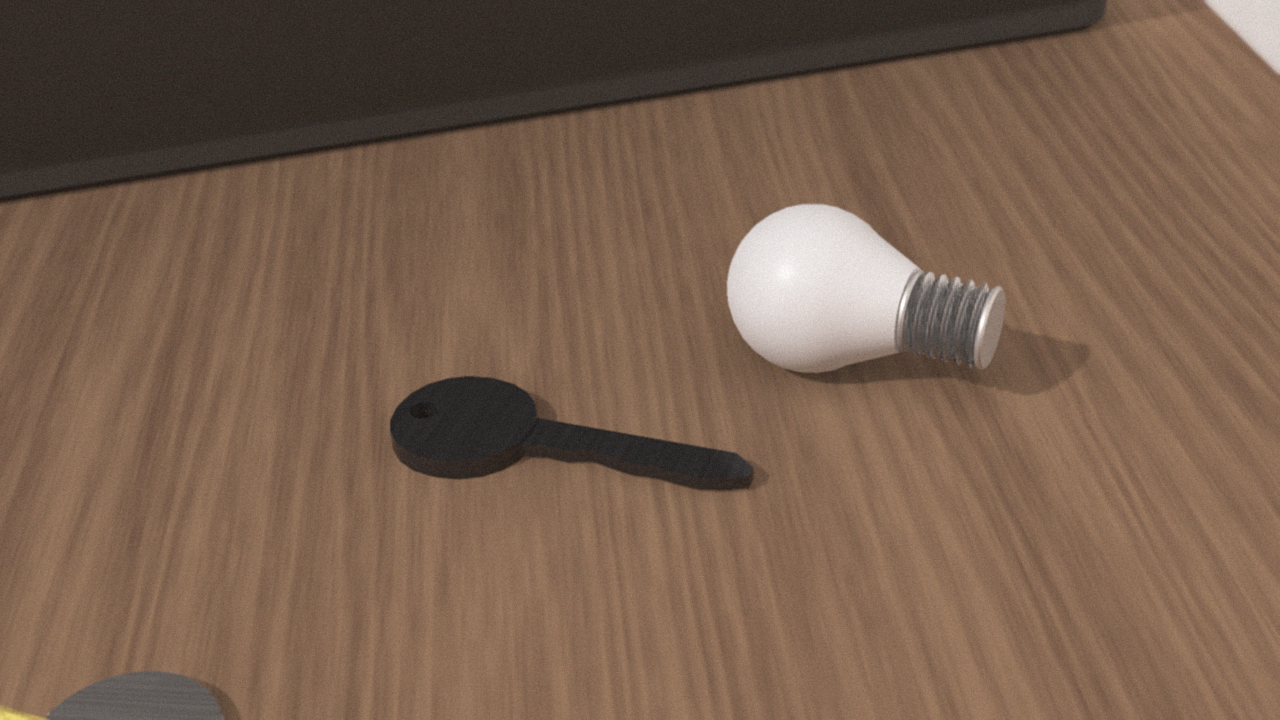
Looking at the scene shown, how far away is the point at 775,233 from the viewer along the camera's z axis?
0.738 ft

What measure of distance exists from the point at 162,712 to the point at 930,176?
163mm

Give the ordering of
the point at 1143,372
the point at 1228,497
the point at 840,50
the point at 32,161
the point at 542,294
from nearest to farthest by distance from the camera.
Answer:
the point at 1228,497 → the point at 1143,372 → the point at 542,294 → the point at 32,161 → the point at 840,50

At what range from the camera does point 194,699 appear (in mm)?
183

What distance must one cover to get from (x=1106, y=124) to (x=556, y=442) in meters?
0.136

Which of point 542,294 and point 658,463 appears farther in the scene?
point 542,294

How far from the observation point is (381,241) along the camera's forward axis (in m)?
0.273

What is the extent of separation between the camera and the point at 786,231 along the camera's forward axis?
0.224m

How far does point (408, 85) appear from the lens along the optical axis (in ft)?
0.969

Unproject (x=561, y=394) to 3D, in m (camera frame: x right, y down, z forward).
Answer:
(-0.011, 0.005, 0.234)

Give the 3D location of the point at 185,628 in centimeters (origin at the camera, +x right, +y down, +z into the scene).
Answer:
(-5.4, 3.2, 19.6)

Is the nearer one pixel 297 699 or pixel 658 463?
pixel 297 699

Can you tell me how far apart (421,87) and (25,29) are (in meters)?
0.068

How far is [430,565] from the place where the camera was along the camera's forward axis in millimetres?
204

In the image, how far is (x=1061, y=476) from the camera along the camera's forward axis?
214mm

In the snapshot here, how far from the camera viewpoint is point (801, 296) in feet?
0.725

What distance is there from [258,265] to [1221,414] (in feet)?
0.492

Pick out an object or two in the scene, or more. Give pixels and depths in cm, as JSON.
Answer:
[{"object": "key", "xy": [511, 431], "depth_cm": 22.2}]
